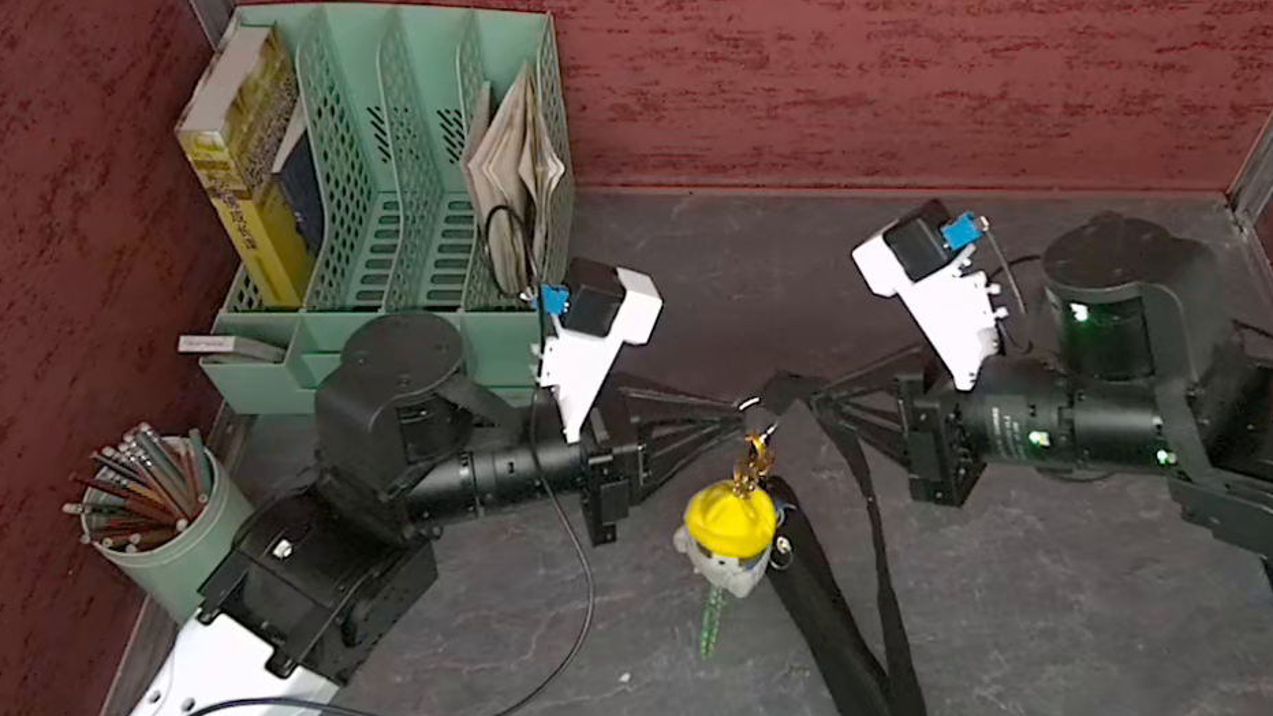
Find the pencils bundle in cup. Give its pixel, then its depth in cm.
(141, 488), 82.7 cm
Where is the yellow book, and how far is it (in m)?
(235, 122), 0.934 m
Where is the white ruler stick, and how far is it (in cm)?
(197, 343), 86.7 cm
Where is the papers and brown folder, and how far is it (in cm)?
(514, 168), 94.1 cm
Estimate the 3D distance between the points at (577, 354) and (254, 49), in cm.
66.6
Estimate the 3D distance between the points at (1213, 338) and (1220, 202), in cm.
94.4
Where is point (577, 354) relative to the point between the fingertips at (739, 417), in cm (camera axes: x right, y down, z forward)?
-8.5, -4.2, -7.2
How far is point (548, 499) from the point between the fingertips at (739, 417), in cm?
12.1
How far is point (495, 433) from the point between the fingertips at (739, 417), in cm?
14.4
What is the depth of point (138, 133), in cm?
93.3
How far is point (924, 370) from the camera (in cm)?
51.2
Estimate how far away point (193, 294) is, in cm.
103.4
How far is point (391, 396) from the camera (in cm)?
45.4
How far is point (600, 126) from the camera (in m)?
1.198
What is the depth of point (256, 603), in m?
0.460
